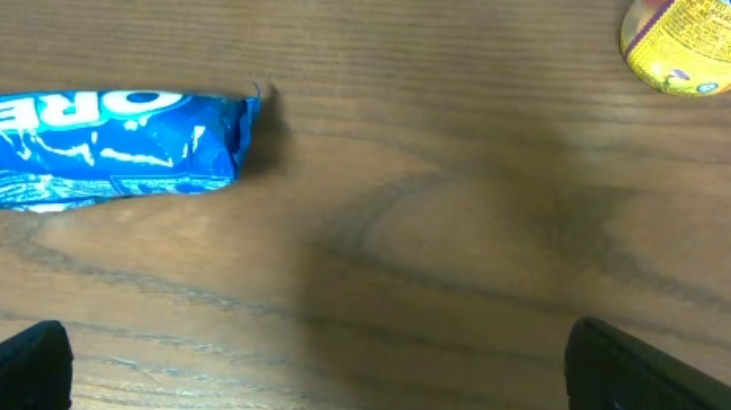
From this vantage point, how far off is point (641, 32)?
22.7 centimeters.
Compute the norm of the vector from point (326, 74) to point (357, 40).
2.5 centimeters.
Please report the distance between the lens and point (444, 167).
22.3 centimeters.
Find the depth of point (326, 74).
23.6 centimeters.
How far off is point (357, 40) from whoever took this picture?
24.3 centimeters.
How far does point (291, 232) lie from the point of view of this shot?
21.1 centimeters.
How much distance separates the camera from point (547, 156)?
22.8 centimeters.
